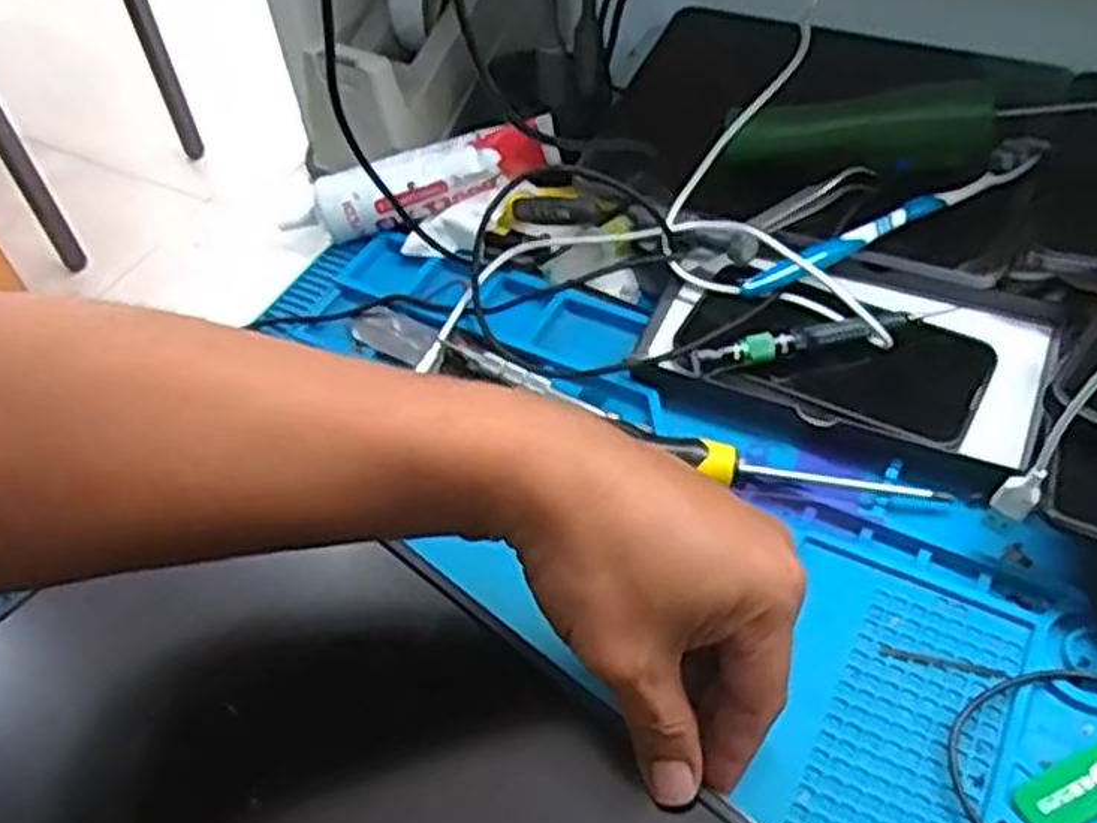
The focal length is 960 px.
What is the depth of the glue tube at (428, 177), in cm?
55.7
